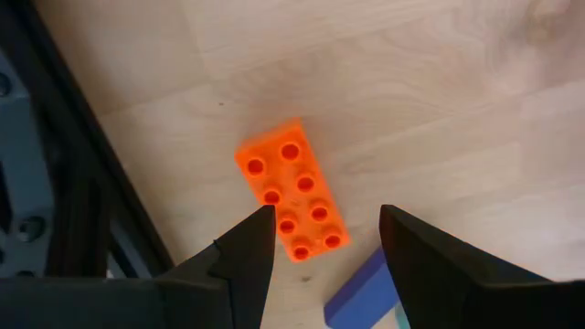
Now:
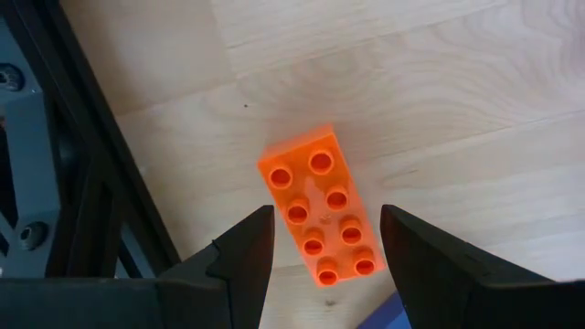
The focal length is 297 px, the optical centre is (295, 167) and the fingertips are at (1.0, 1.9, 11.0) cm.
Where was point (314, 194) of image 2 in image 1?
[286, 180]
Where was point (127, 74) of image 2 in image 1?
[106, 76]
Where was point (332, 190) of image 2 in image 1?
[301, 176]
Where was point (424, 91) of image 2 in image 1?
[377, 88]
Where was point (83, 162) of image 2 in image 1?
[72, 161]
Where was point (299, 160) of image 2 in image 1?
[271, 151]
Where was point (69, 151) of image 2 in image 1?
[58, 150]
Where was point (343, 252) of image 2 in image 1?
[313, 230]
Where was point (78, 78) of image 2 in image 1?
[59, 80]
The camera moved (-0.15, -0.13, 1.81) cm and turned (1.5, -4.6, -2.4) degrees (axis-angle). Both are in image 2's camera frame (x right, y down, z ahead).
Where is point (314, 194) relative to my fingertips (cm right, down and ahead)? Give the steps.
In image 1: (286, 180)
Lens distortion: small
Corrected for the turn = (286, 180) rotated by (-1.5, 4.6, 2.4) degrees = (309, 188)
Disparity in y = 188 − 194 = -6 px, too small to triangulate
Depth ≈ 12.7 cm
Right of the camera = (x − centre x) × depth ÷ focal length = (314 − 295) × 12.7 ÷ 297 = 0.8 cm
Down from the camera = (y − centre y) × depth ÷ focal length = (194 − 167) × 12.7 ÷ 297 = 1.2 cm
Offset = (right, down, depth) − fingertips = (0.8, 1.2, 12.7) − (1.0, 1.9, 11.0) = (-0.2, -0.7, 1.7) cm
Between the fingers? no
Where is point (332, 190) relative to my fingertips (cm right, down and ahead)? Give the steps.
In image 1: (301, 176)
Lens distortion: small
Corrected for the turn = (301, 176) rotated by (-1.5, 4.6, 2.4) degrees = (324, 185)
Disparity in x = 324 − 332 = -8 px, too small to triangulate
Depth ≈ 12.3 cm
Right of the camera = (x − centre x) × depth ÷ focal length = (332 − 295) × 12.3 ÷ 297 = 1.5 cm
Down from the camera = (y − centre y) × depth ÷ focal length = (190 − 167) × 12.3 ÷ 297 = 1.0 cm
Offset = (right, down, depth) − fingertips = (1.5, 1.0, 12.3) − (1.0, 1.9, 11.0) = (0.5, -0.9, 1.3) cm
Between the fingers? no
